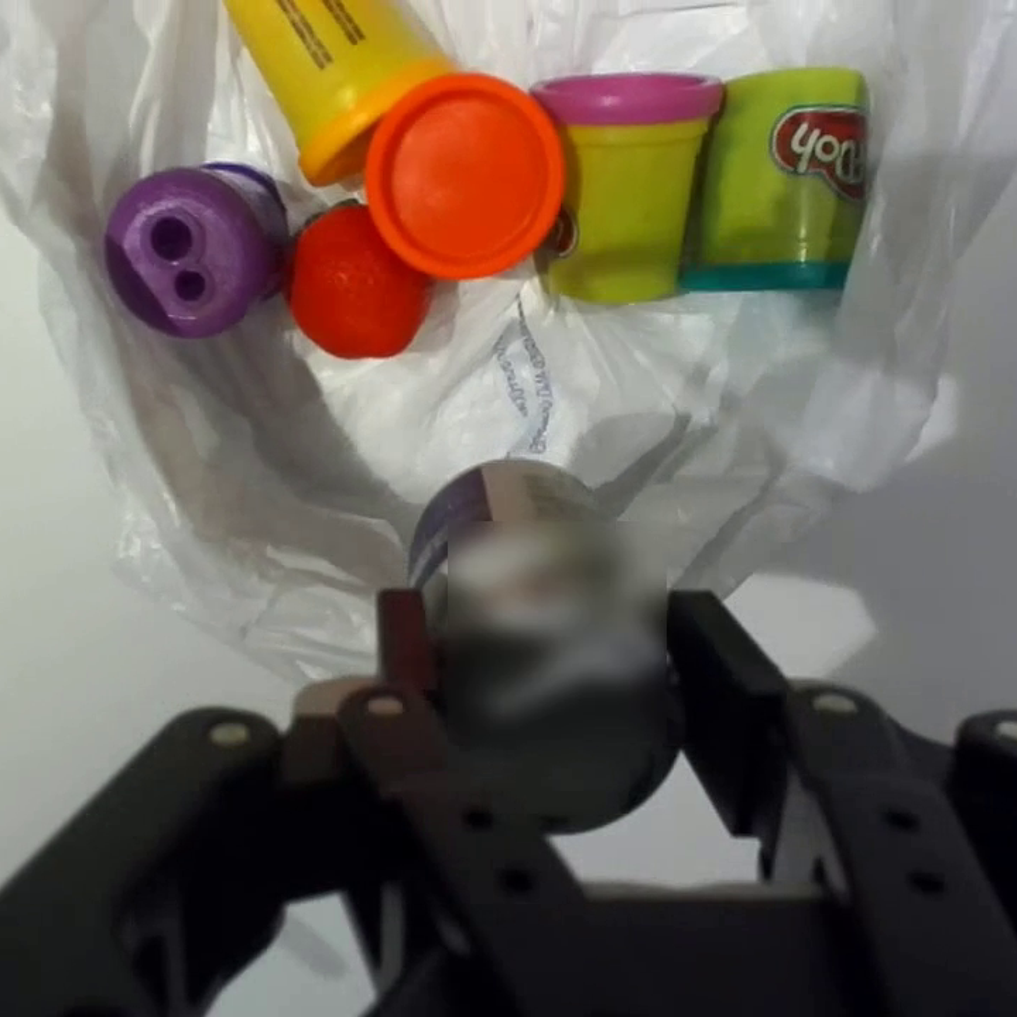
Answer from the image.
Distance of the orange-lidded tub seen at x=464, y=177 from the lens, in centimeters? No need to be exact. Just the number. 27
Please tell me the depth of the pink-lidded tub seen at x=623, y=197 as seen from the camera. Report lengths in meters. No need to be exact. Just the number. 0.27
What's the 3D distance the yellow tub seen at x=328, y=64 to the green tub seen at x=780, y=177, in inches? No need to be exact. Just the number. 5
